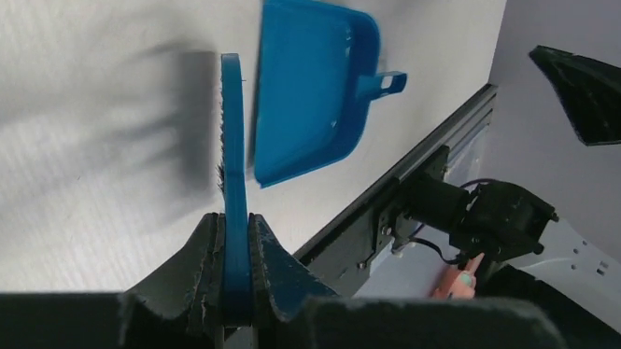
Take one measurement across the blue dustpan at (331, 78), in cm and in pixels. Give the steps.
Real size ~ 12.2 cm
Edges: (327, 163), (336, 6)
Size in the image = sqrt((336 - 327)**2 + (163 - 6)**2) = 157 px
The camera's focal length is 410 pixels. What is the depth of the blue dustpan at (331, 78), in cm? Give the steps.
Distance from the camera = focal length * real size / size in the image = 410 * 12.2 / 157 = 31.9 cm
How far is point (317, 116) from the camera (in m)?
0.330
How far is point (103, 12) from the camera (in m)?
0.179
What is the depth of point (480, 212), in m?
0.466
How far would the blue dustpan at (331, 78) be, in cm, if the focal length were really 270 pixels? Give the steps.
Distance from the camera = focal length * real size / size in the image = 270 * 12.2 / 157 = 21.0 cm
